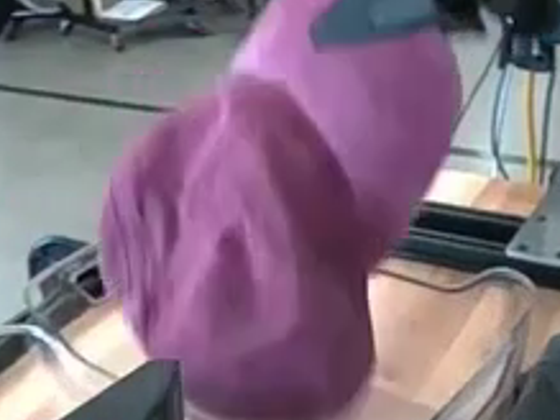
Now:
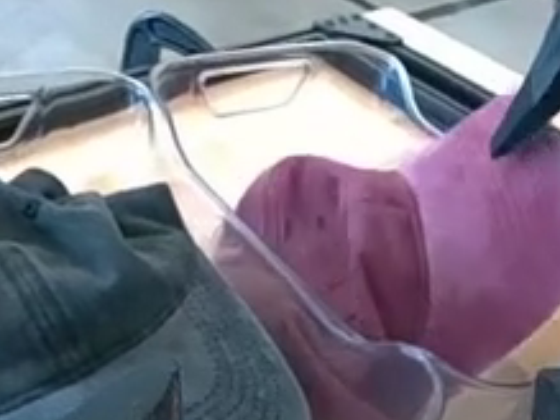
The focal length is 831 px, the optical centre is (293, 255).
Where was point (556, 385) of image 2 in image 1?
on the gripper
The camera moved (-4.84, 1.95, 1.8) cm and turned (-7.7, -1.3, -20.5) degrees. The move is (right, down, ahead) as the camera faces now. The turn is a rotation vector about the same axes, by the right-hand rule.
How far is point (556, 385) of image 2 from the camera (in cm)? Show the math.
Same point in image 1: it moves with the camera, so can't triangulate
Depth by eye ≈ 10.2 cm
